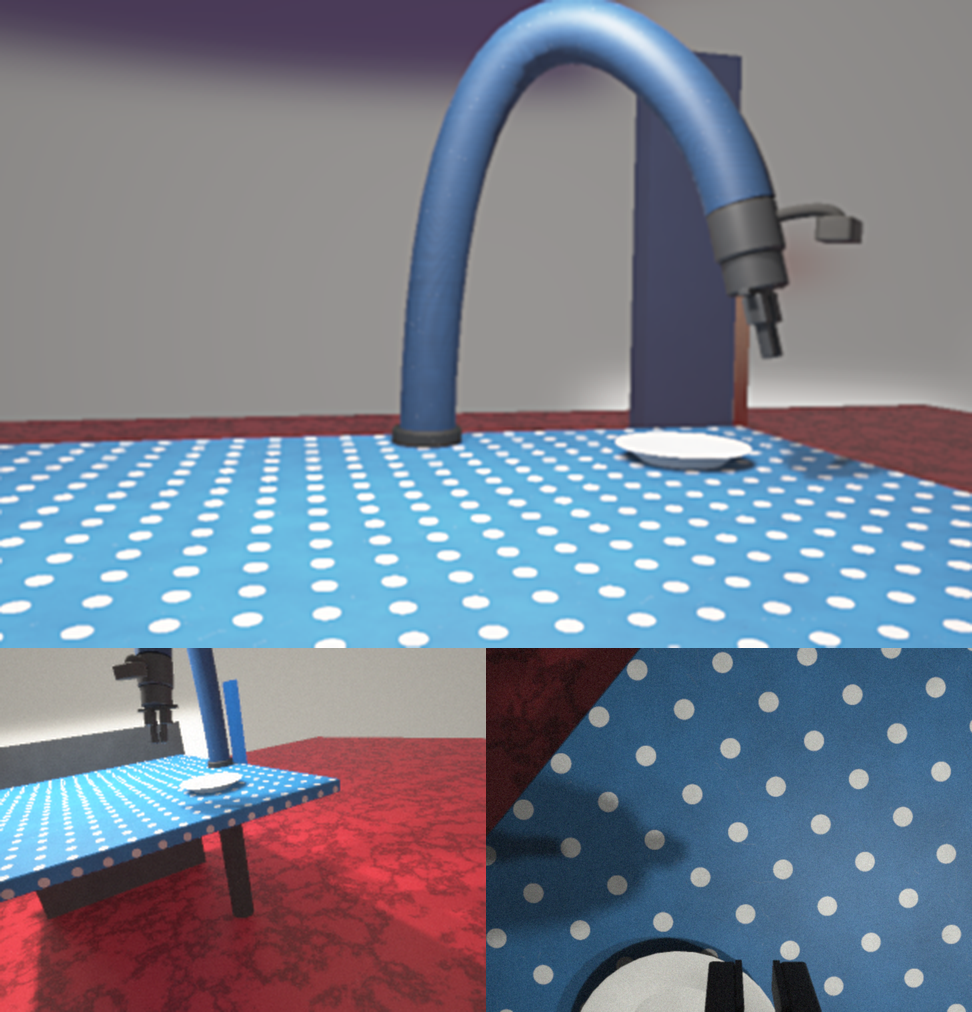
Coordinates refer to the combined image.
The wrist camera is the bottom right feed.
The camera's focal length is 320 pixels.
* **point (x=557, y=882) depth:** 24.2 cm
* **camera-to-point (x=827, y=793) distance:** 24.3 cm
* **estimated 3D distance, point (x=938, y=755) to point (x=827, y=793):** 8.7 cm
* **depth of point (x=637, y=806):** 24.0 cm
